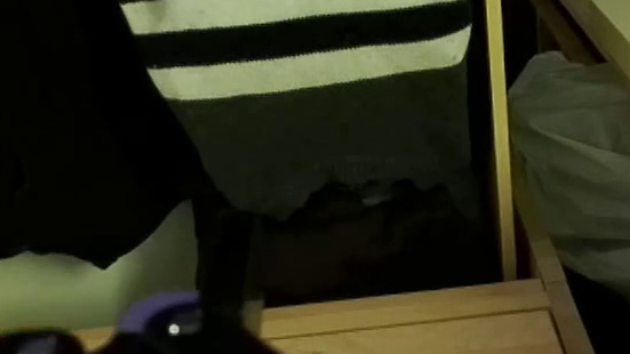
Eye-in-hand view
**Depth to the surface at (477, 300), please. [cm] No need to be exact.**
Maybe 71cm.

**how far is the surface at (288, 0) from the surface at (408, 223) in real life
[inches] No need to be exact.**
Somewhere around 10in.

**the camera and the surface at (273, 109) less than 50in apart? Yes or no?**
yes

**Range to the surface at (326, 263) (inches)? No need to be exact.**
Around 29in.

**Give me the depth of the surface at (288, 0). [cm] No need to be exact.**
Depth: 59cm.

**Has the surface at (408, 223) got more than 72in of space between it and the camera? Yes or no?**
no

